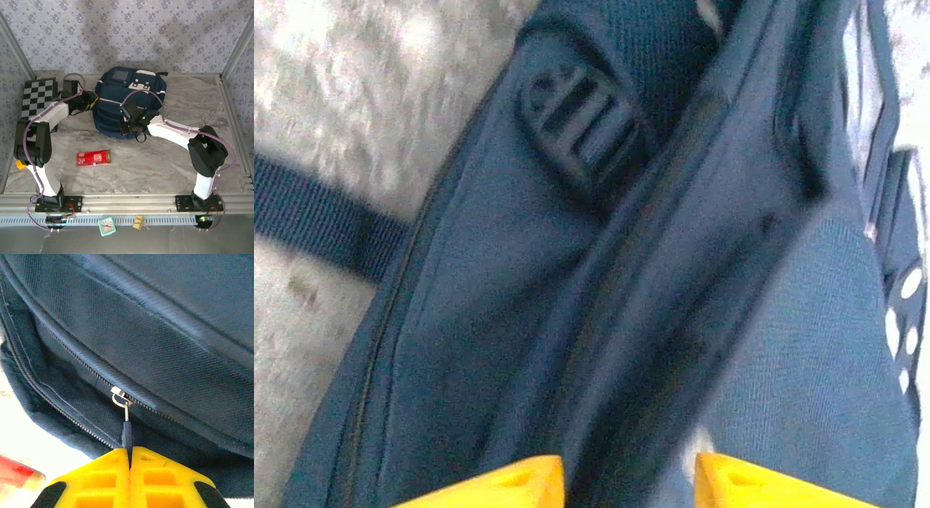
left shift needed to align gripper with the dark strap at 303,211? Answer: Yes.
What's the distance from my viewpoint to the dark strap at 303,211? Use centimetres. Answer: 14.4
